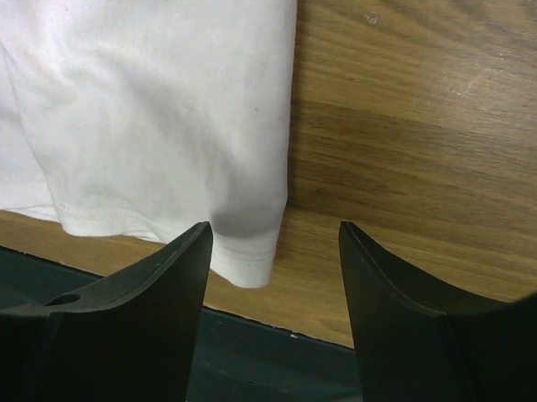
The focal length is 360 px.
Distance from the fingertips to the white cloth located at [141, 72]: 7.9 centimetres.
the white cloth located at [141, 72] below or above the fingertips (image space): Above.
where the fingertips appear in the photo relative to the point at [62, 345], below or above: Above.
